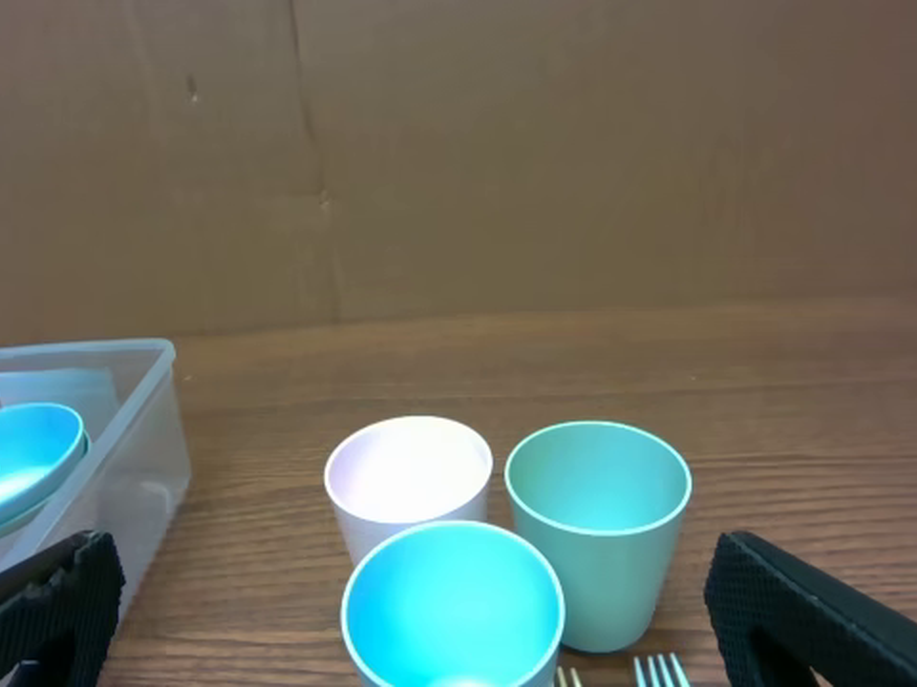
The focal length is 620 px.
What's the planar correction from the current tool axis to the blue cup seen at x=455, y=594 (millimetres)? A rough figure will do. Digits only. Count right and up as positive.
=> +20, -127
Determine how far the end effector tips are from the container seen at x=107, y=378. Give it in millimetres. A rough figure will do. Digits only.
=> 363
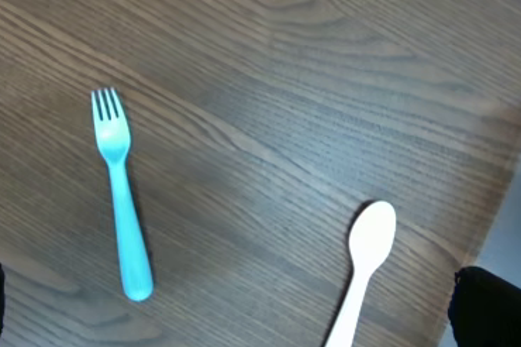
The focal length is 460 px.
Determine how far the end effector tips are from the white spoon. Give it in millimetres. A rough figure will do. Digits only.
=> 279
